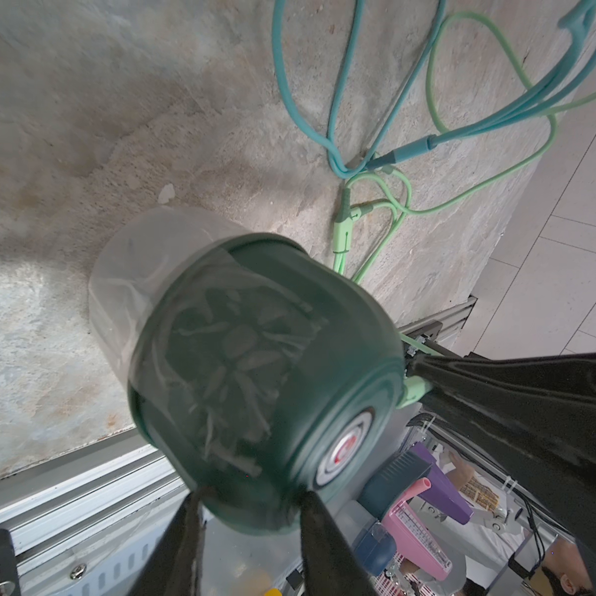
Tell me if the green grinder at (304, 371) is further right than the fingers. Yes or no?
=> yes
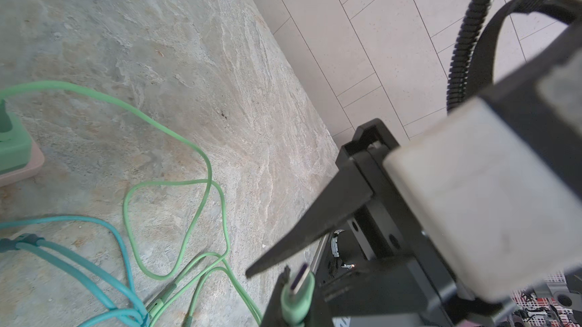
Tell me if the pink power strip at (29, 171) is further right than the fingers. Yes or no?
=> no
